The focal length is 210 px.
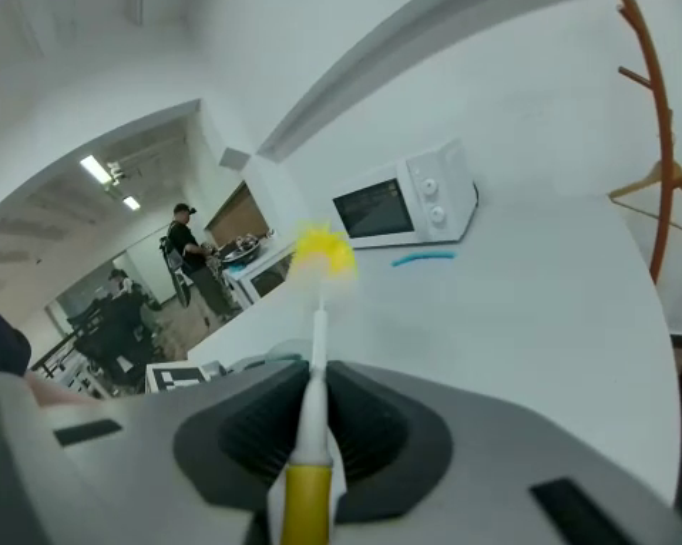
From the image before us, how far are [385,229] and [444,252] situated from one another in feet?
0.659

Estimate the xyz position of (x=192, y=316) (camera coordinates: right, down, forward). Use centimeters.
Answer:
(-241.8, 77.5, 305.1)

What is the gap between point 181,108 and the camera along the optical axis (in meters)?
1.127

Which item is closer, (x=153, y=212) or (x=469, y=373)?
(x=469, y=373)

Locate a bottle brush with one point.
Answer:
(309, 420)

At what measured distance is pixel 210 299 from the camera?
223.5cm

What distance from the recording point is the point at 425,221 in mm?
555

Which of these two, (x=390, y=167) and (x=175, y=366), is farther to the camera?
(x=390, y=167)

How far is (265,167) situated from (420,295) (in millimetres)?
1523

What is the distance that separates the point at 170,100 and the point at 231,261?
135.1 cm

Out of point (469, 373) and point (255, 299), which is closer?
point (469, 373)

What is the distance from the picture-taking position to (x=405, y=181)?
0.517m

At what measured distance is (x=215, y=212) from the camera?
3301 mm

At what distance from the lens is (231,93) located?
114.5 centimetres

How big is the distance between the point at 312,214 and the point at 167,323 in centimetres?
375.0

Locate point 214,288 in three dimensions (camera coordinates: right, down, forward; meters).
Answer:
(-1.448, 0.201, 2.222)

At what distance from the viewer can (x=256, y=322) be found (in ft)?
2.055

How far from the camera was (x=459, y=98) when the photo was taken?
57.9cm
